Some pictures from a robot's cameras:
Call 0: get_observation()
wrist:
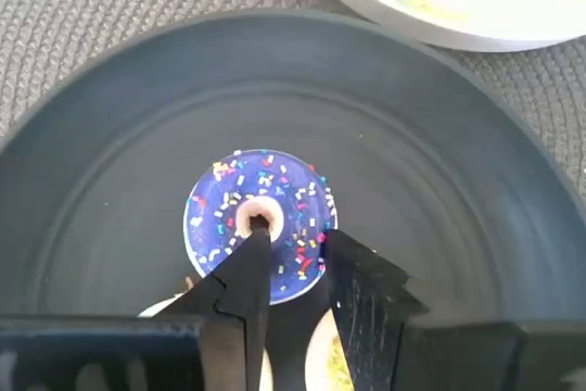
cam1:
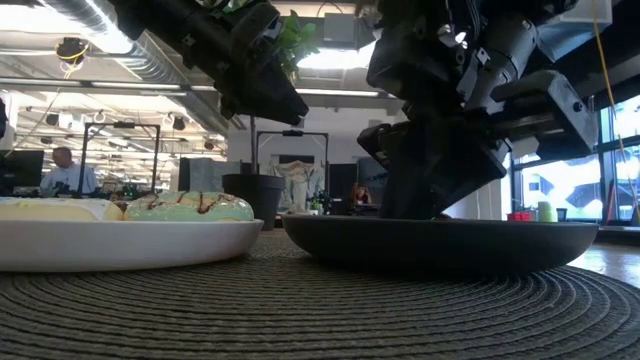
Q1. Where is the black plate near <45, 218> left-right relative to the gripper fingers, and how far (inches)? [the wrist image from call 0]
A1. left by 3 inches

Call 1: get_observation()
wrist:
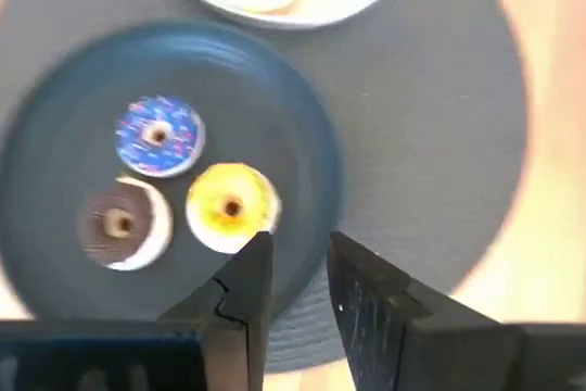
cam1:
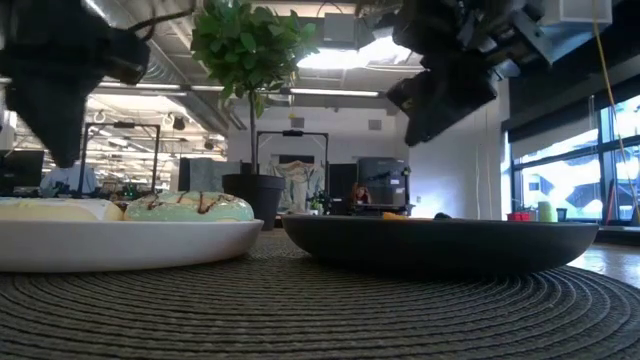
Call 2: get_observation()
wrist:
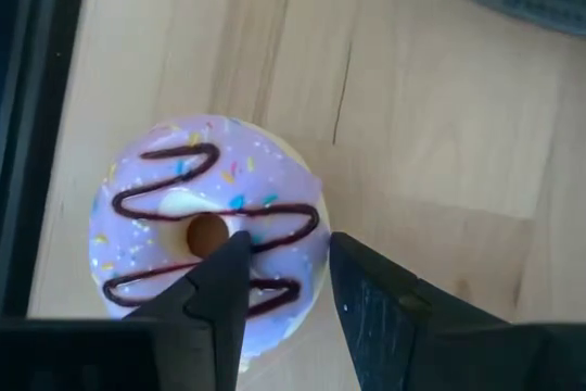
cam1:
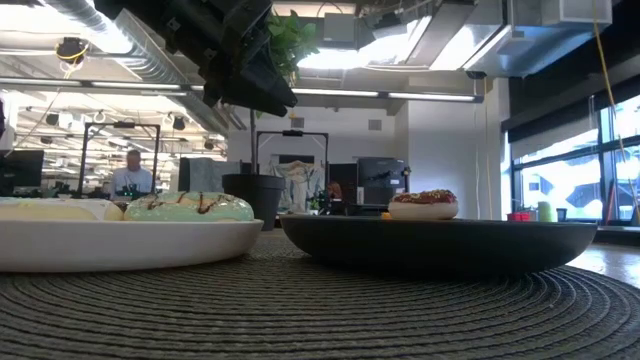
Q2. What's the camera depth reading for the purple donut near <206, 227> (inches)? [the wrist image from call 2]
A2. 5 inches

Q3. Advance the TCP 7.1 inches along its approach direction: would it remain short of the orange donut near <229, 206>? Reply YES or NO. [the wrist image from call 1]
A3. NO

